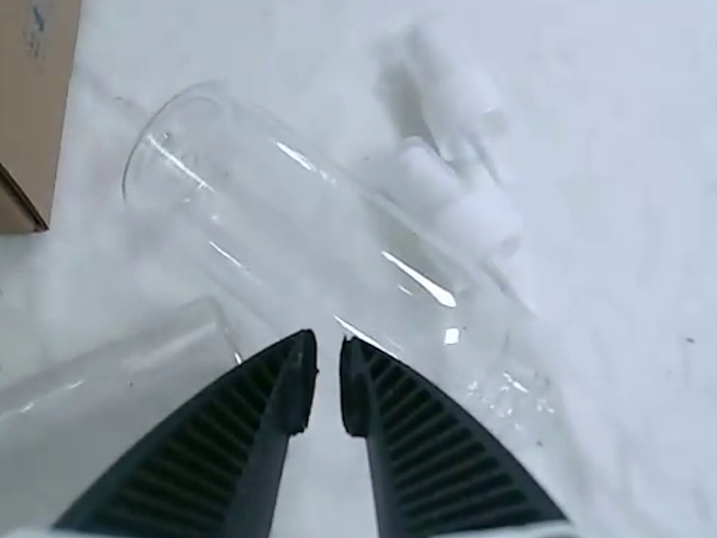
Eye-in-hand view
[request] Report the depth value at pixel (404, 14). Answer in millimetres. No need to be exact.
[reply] 219mm.
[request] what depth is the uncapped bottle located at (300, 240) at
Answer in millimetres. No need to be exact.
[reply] 183mm.
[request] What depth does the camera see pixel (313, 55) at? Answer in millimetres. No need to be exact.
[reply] 209mm.
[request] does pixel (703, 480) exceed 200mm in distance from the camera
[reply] No.
